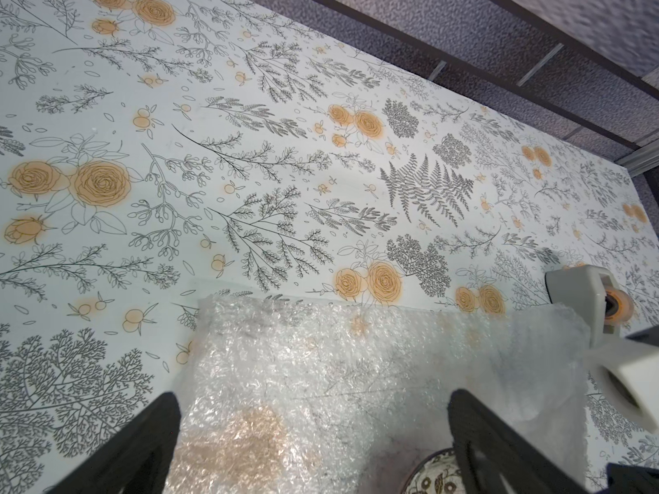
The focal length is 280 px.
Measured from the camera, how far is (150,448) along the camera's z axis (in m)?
0.076

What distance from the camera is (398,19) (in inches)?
15.64

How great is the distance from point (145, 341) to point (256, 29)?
1.126 ft

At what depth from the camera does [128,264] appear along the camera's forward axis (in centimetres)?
19.4

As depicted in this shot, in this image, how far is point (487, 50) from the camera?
1.459ft

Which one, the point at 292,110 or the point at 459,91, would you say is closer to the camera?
the point at 292,110

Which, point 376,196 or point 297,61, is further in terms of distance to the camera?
point 297,61

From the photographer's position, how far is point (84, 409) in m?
0.160

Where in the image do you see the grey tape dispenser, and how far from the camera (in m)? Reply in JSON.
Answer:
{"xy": [587, 294], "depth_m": 0.351}

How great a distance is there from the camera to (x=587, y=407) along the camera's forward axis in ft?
1.125

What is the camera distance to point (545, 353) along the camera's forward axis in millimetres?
345

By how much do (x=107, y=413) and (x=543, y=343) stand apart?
43.3cm

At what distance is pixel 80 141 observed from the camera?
20.7cm

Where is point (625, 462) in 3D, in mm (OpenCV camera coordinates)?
(330, 227, 337)

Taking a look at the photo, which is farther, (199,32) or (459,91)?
(459,91)

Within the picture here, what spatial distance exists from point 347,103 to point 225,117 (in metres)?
0.158

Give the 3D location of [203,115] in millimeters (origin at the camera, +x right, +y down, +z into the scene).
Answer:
(-123, -120, 261)

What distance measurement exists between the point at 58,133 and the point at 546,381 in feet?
1.714
